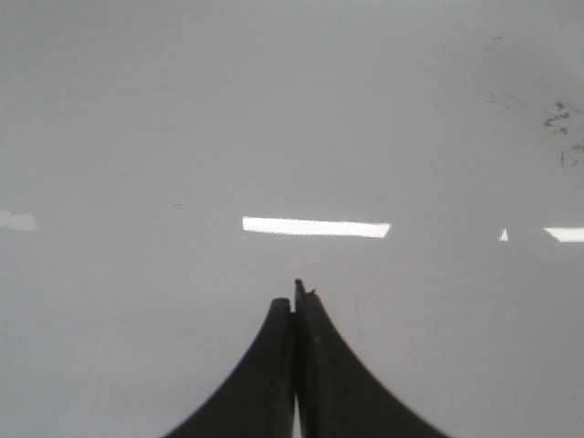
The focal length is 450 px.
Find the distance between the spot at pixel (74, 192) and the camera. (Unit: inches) Its depth is about 14.7 inches.
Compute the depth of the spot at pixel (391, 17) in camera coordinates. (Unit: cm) It's 39.7 centimetres away.
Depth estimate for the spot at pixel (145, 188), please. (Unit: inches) I'd say 14.8 inches.
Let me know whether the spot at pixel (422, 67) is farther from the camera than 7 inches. yes
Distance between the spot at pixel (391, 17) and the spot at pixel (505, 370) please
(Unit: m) roughly 0.310 metres
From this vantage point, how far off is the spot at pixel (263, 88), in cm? 38.8 centimetres.
